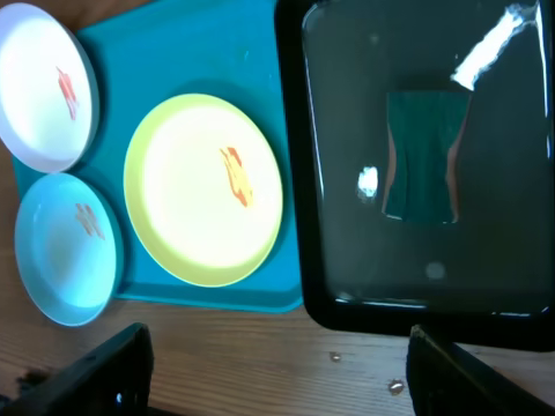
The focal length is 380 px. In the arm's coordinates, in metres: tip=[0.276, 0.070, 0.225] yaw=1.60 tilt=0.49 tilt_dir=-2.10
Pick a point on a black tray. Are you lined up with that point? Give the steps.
Black tray: at (524, 316)
Spot straight below the gripper: (393, 210)
Error right in the picture ~ 0.095 m
Error up in the picture ~ -0.076 m
Picture right, in the arm's axes = (cos(yaw), sin(yaw)) = (cos(1.60), sin(1.60)) = (-0.029, 1.000)
Picture up, in the arm's axes = (-sin(yaw), cos(yaw)) = (-1.000, -0.029)
Move = error right * picture right + error up * picture up = 0.095 * (-0.029, 1.000) + (-0.076) * (-1.000, -0.029) = (0.073, 0.097) m
Target = tip + move = (0.276, 0.070) + (0.073, 0.097) = (0.349, 0.167) m
Distance to move = sqrt(0.073**2 + 0.097**2) = 0.121 m
Lined up (within 0.02 m)? 0.121 >= 0.02, so no
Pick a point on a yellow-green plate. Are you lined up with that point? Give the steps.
Yellow-green plate: at (202, 178)
Spot straight below the gripper: (393, 210)
Error right in the picture ~ -0.189 m
Error up in the picture ~ 0.012 m
Picture right, in the arm's axes = (cos(yaw), sin(yaw)) = (cos(1.60), sin(1.60)) = (-0.029, 1.000)
Picture up, in the arm's axes = (-sin(yaw), cos(yaw)) = (-1.000, -0.029)
Move = error right * picture right + error up * picture up = -0.189 * (-0.029, 1.000) + 0.012 * (-1.000, -0.029) = (-0.007, -0.189) m
Target = tip + move = (0.276, 0.070) + (-0.007, -0.189) = (0.269, -0.119) m
Distance to move = sqrt((-0.007)**2 + (-0.189)**2) = 0.189 m
Lined up (within 0.02 m)? 0.189 >= 0.02, so no
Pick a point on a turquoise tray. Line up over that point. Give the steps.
Turquoise tray: at (182, 46)
Spot straight below the gripper: (393, 210)
Error right in the picture ~ -0.212 m
Error up in the picture ~ 0.140 m
Picture right, in the arm's axes = (cos(yaw), sin(yaw)) = (cos(1.60), sin(1.60)) = (-0.029, 1.000)
Picture up, in the arm's axes = (-sin(yaw), cos(yaw)) = (-1.000, -0.029)
Move = error right * picture right + error up * picture up = -0.212 * (-0.029, 1.000) + 0.140 * (-1.000, -0.029) = (-0.134, -0.216) m
Target = tip + move = (0.276, 0.070) + (-0.134, -0.216) = (0.142, -0.146) m
Distance to move = sqrt((-0.134)**2 + (-0.216)**2) = 0.254 m
Lined up before moving (within 0.02 m)? 0.254 >= 0.02, so no
